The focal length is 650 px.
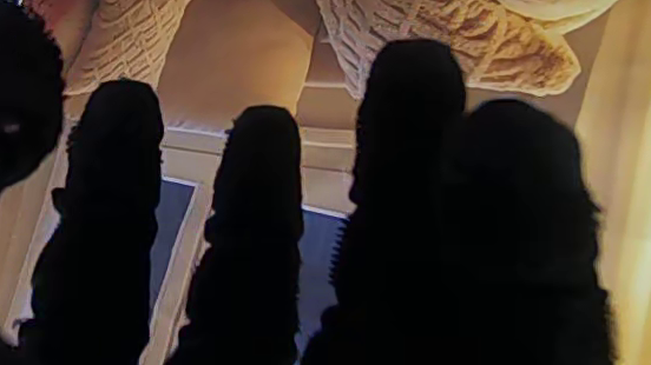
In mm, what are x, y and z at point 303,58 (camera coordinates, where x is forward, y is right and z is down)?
(647, -24, -125)

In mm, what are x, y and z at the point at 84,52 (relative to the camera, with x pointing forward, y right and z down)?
(883, -351, -191)

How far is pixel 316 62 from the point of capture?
63.6 cm

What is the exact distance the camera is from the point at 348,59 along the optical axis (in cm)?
61.1

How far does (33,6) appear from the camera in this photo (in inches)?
35.53

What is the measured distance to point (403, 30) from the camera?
0.59 meters

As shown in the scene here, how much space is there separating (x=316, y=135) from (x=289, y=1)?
16.4 centimetres

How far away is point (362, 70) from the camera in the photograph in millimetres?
601

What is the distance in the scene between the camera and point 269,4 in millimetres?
693

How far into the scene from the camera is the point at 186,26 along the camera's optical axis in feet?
2.52

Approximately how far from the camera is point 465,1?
0.56 meters

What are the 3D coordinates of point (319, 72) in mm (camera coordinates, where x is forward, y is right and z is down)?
(630, -8, -107)

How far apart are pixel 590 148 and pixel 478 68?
4.09 inches

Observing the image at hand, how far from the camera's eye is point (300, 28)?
659 millimetres
